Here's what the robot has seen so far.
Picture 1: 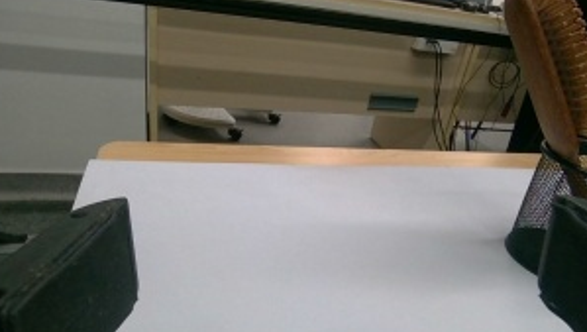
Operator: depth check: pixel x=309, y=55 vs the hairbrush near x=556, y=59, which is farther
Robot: Pixel x=309, y=55.
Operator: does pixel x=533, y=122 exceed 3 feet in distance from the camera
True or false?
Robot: True.
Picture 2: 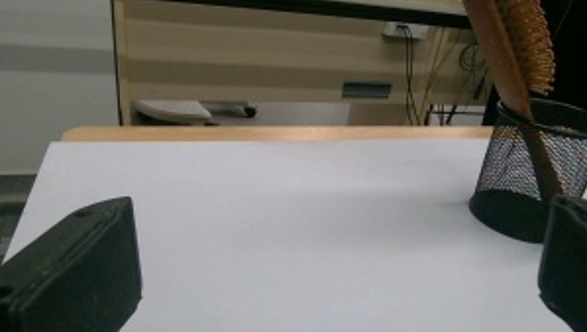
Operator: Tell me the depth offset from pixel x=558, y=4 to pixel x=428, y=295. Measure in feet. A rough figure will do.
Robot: About -4 feet.
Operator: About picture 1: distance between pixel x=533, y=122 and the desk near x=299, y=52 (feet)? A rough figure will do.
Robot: About 3 feet.
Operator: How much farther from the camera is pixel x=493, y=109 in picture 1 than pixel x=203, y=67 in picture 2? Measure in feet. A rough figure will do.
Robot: 1 foot.
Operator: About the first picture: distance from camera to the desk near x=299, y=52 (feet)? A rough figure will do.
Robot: About 5 feet.
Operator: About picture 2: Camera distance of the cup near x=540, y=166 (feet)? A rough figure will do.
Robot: About 1 foot.
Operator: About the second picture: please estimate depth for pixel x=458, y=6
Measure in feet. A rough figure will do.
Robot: About 5 feet.
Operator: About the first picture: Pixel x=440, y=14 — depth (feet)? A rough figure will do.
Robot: About 5 feet.
